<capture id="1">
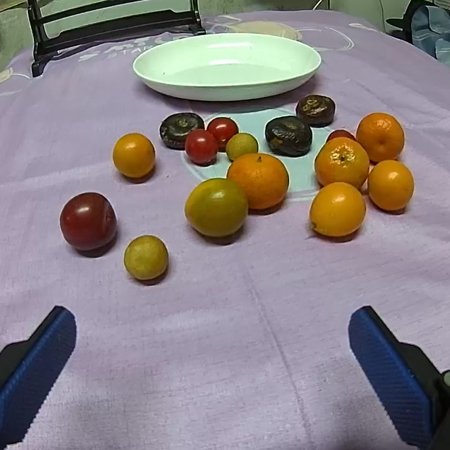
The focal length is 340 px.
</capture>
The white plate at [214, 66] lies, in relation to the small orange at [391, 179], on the left side of it in the image.
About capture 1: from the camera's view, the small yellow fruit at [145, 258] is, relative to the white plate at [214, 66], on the left.
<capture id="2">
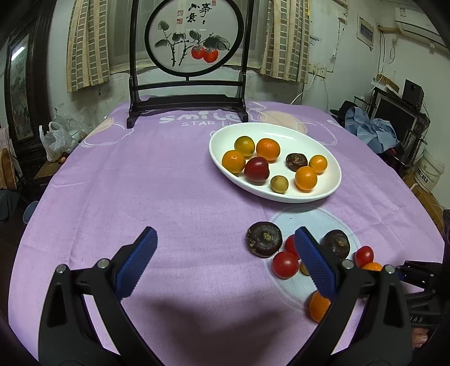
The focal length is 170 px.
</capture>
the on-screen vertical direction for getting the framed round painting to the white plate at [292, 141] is down
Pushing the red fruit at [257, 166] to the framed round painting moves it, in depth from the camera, farther
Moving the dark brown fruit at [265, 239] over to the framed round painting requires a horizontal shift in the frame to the left.
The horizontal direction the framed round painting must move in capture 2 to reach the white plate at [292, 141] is right.
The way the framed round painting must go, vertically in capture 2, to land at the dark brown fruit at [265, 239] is down.
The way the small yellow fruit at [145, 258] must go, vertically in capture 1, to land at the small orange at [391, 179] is up.
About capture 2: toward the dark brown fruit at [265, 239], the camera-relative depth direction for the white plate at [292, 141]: closer
